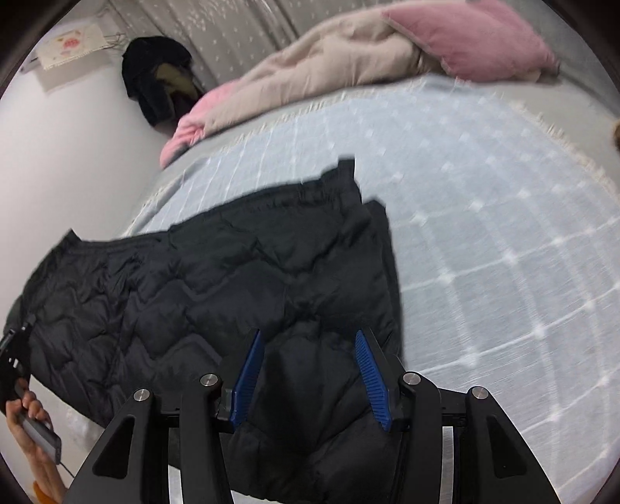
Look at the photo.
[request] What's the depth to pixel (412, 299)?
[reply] 18.2 centimetres from the camera.
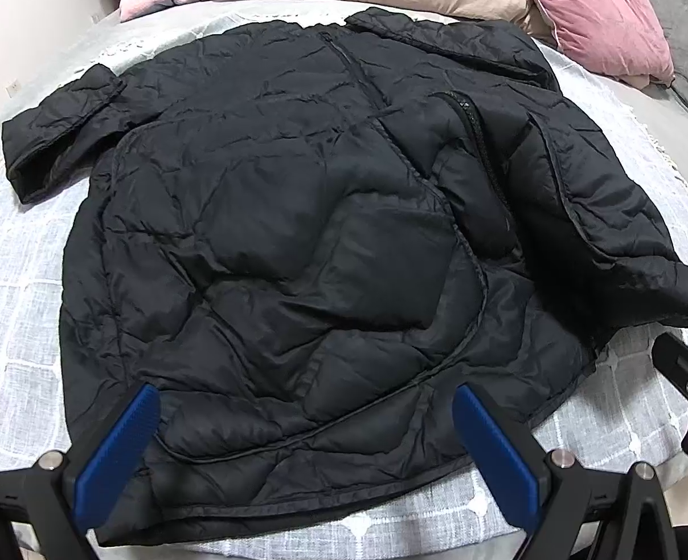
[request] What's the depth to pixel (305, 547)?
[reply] 13.2 centimetres from the camera.
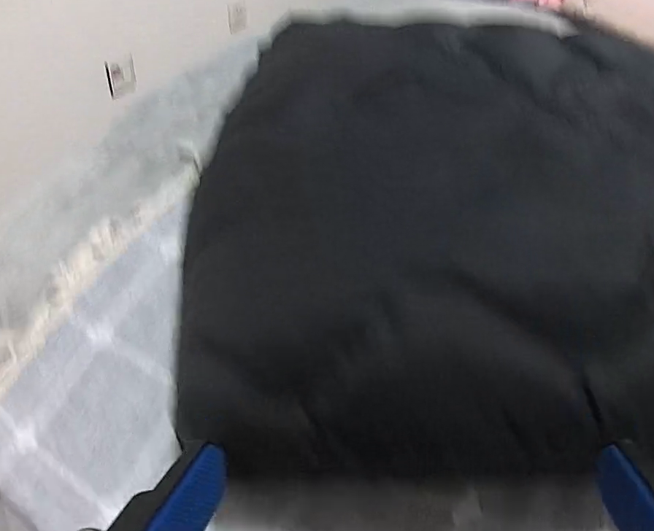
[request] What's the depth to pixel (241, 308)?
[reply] 12.2 centimetres from the camera.
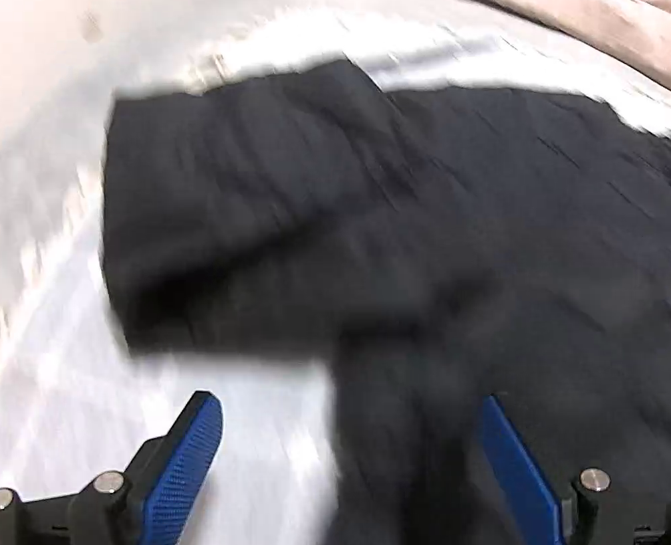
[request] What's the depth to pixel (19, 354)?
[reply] 17.3 centimetres from the camera.
